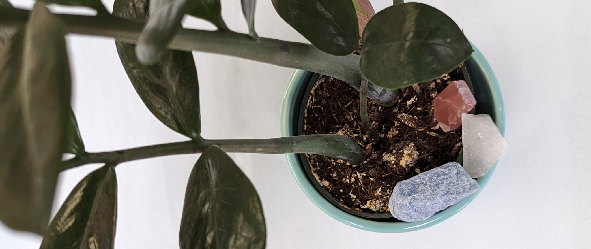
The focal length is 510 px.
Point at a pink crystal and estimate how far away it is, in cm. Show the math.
Pixel: (452, 105)
Opposite edges: (441, 129), (465, 81)
Size in the image = sqrt((465 - 441)^2 + (129 - 81)^2) = 54 px
True size: about 3.3 cm
Depth = focal length * true size / size in the image = 510 * 3.3 / 54 = 31.2 cm
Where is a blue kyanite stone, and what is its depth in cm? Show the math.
Pixel: (430, 192)
Opposite edges: (390, 209), (469, 176)
Size in the image = sqrt((469 - 390)^2 + (209 - 176)^2) = 86 px
True size: about 5.0 cm
Depth = focal length * true size / size in the image = 510 * 5.0 / 86 = 29.7 cm
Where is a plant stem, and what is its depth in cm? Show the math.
Pixel: (233, 145)
Opposite edges: (63, 162), (358, 145)
Size in the image = sqrt((358 - 63)^2 + (162 - 145)^2) = 295 px
True size: about 13.9 cm
Depth = focal length * true size / size in the image = 510 * 13.9 / 295 = 24.0 cm
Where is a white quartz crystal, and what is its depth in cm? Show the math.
Pixel: (481, 144)
Opposite edges: (478, 114), (483, 175)
Size in the image = sqrt((483 - 478)^2 + (175 - 114)^2) = 61 px
True size: about 3.7 cm
Depth = focal length * true size / size in the image = 510 * 3.7 / 61 = 30.9 cm
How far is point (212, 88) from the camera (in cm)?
43.7
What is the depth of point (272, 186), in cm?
42.5
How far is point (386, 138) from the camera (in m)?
0.330
